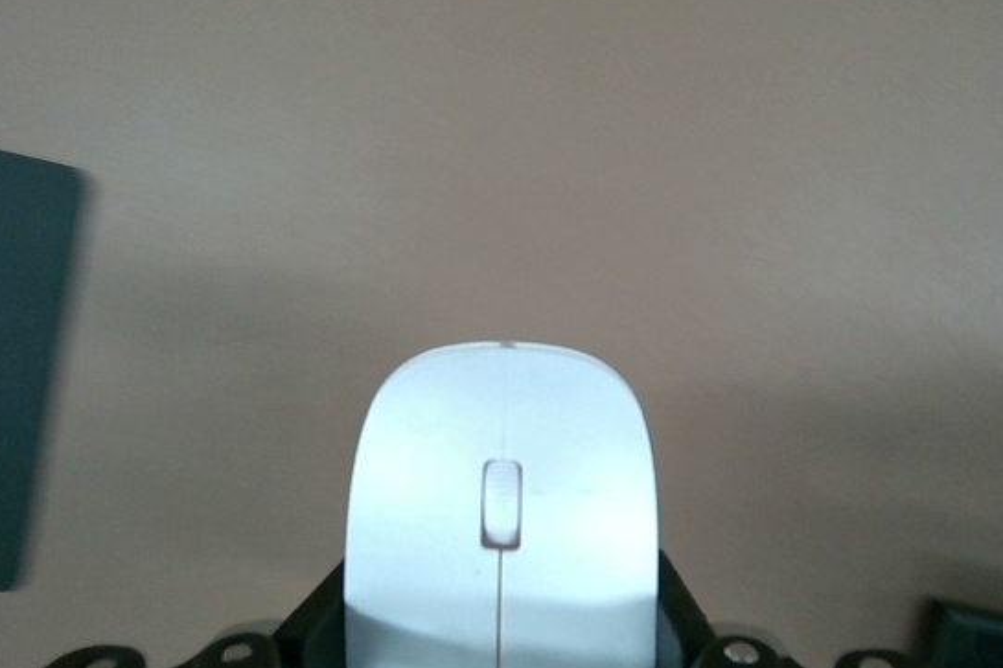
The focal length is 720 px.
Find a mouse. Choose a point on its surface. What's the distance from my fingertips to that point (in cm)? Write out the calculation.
Where the fingertips would meet: at (507, 605), depth ≈ 16.4 cm
Mouse: at (499, 586), depth ≈ 12.5 cm
Forward = object depth - fingertip depth = 12.5 - 16.4 = -3.9 cm
Right of the fingertips ≈ 0.1 cm
Down from the fingertips ≈ -1.8 cm
Distance = √(forward² + right² + down²) = √((-3.9)² + 0.1² + (-1.8)²) = 4.3 cm
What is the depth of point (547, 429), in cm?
12.7
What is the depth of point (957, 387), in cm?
31.1
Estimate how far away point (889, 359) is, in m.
0.311
